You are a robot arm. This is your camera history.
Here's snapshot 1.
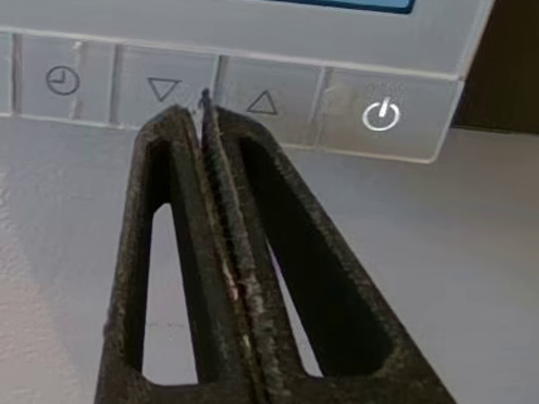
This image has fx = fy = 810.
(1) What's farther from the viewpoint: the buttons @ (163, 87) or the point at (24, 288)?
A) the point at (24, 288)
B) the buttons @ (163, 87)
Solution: A
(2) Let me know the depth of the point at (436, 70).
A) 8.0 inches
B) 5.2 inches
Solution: B
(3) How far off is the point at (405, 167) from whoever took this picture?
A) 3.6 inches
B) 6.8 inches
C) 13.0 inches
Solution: B
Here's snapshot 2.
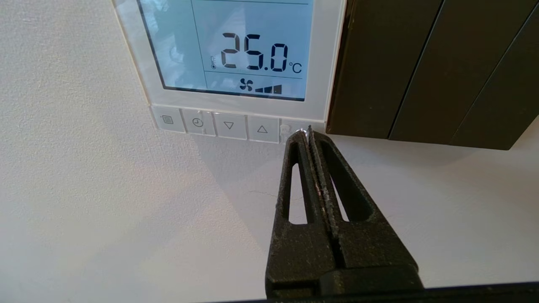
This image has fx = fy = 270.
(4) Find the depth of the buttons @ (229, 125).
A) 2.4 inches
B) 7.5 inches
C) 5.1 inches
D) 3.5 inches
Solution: C
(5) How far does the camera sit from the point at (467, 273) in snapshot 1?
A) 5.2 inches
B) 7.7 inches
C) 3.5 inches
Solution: B
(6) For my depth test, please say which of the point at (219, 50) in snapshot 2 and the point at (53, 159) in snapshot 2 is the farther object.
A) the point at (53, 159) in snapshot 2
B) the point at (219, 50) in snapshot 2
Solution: A
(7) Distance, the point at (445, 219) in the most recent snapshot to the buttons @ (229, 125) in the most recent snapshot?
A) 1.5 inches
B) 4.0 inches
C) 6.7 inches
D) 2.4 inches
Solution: C
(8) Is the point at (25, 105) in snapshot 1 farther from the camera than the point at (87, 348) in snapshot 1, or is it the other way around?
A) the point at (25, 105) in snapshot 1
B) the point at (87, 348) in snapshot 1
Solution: B
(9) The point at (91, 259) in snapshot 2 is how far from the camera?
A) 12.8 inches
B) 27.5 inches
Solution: A
